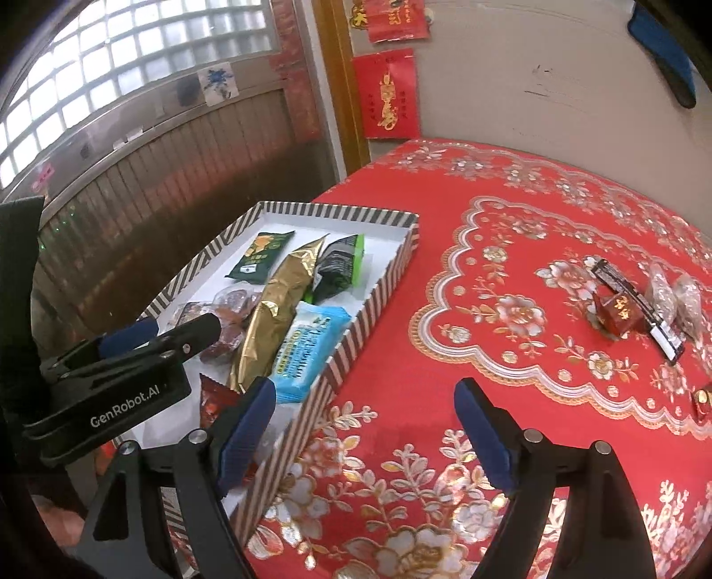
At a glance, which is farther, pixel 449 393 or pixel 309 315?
pixel 309 315

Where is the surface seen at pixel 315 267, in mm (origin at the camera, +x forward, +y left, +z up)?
(242, 43, 36)

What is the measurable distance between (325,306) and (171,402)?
0.538 ft

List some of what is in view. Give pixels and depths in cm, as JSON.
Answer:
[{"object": "red tablecloth", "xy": [511, 214], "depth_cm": 30.8}]

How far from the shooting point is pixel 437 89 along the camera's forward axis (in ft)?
1.62

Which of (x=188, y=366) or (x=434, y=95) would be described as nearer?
(x=188, y=366)

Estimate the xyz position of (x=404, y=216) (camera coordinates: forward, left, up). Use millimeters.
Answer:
(262, -41, 90)

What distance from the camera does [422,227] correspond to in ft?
1.01

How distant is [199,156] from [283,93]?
0.25 metres

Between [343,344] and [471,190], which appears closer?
[343,344]

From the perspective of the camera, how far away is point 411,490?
13.5 centimetres

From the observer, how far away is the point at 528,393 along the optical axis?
16.1cm

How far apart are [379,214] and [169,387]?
0.24 meters

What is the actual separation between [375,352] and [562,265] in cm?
22.3

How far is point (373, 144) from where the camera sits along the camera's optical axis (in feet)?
2.30

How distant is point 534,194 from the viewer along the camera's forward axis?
34.2cm

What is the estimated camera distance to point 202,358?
0.638 feet

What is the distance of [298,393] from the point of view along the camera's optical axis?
0.17 meters
